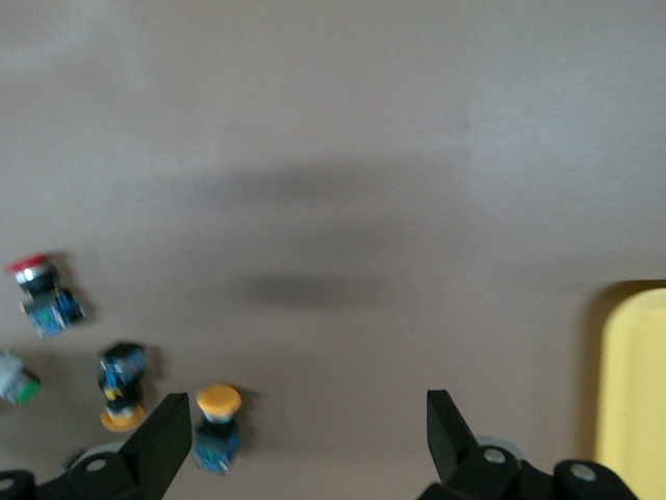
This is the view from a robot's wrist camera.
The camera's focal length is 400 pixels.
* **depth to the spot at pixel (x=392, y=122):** 317 mm
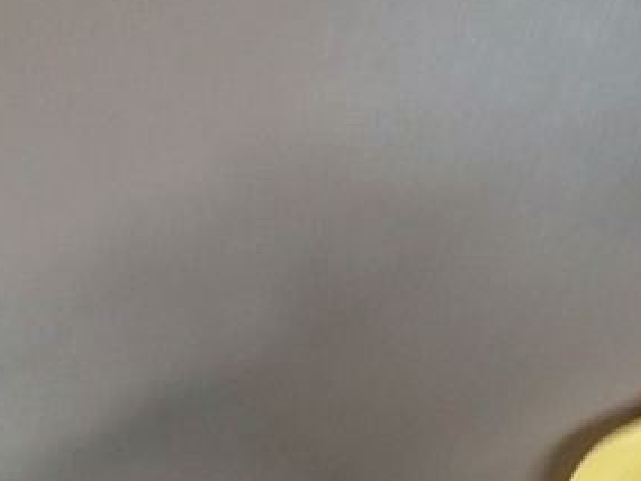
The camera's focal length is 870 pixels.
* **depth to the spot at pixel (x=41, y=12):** 335 mm
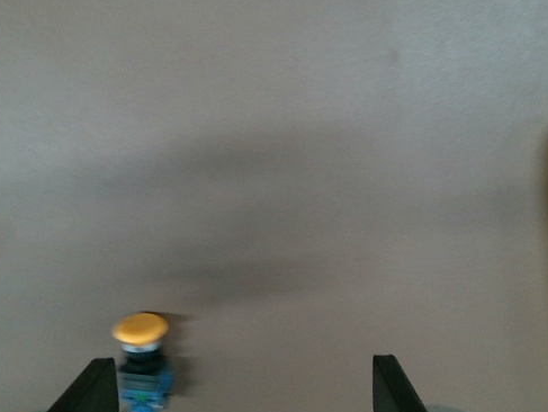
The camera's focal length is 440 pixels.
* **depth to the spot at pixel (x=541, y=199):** 306 mm
